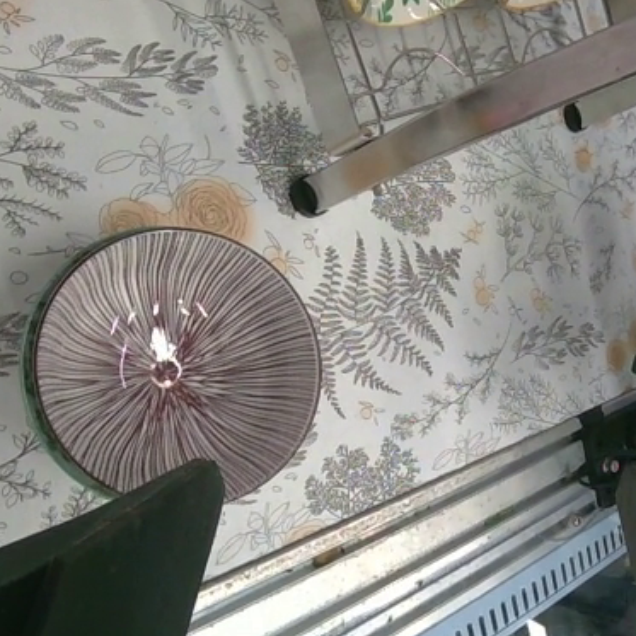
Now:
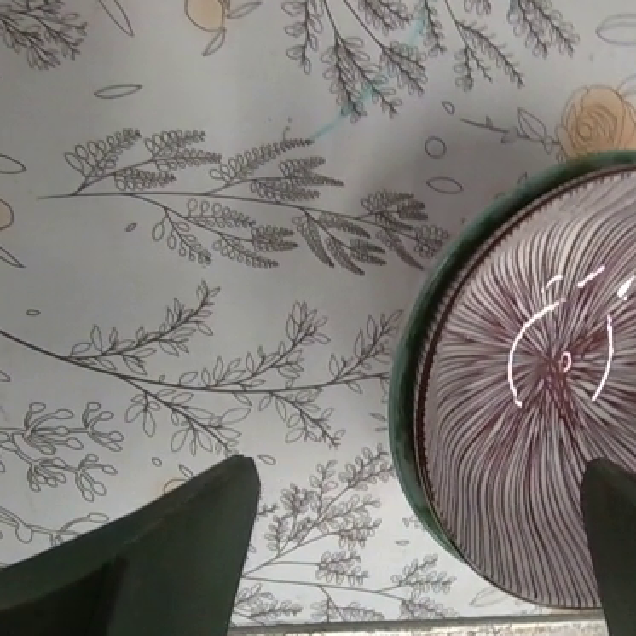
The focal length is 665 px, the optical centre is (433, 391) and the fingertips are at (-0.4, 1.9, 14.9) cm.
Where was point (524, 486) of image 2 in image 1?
[181, 456]
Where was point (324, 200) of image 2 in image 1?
out of view
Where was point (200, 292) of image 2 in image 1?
out of view
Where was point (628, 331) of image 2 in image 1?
[203, 334]
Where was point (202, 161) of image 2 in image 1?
out of view
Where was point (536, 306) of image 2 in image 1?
[129, 342]
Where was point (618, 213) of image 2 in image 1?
[138, 267]
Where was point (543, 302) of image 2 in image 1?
[133, 338]
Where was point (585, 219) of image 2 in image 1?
[120, 277]
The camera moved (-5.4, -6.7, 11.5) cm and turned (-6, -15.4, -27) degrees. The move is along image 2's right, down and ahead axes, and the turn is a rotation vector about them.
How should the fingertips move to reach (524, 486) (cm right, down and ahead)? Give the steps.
In image 1: (181, 456)
Lens distortion: small
Corrected for the turn = (181, 456) rotated by (6, 15.4, 27) degrees = (378, 312)
Parallax in y = 312 - 486 = -174 px
Pixels from centre = 312 - 391 = -79 px
Depth = (focal length * move down - pixels from centre * move ahead) / parallax = (665 * (-6.7) - (-79) * 11.5) / (-174) = (-4455.5 - (-908.5)) / (-174) = -3547 / (-174) = 20.4 cm
Right of the camera = (x - centre x) * depth / focal length = (524 - 433) * 20.4 / 665 = 2.8 cm
Down from the camera = (y - centre y) * depth / focal length = (486 - 391) * 20.4 / 665 = 2.9 cm
From the fingertips = (right, down, depth) - fingertips = (2.8, 2.9, 20.4) - (-0.4, 1.9, 14.9) = (3.2, 1.0, 5.5) cm
If I closed now, would that point be between the fingertips? no
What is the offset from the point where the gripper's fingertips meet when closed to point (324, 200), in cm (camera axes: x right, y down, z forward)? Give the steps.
In image 1: out of view, so can't triangulate
Depth by eye ≈ 19.0 cm
Right of the camera = (x - centre x) * depth / focal length = (324 - 433) * 19.0 / 665 = -3.1 cm
Down from the camera = (y - centre y) * depth / focal length = (200 - 391) * 19.0 / 665 = -5.5 cm
From the fingertips = (right, down, depth) - fingertips = (-3.1, -5.5, 19.0) - (-0.4, 1.9, 14.9) = (-2.7, -7.4, 4.1) cm
If I closed now, would that point be between the fingertips? no
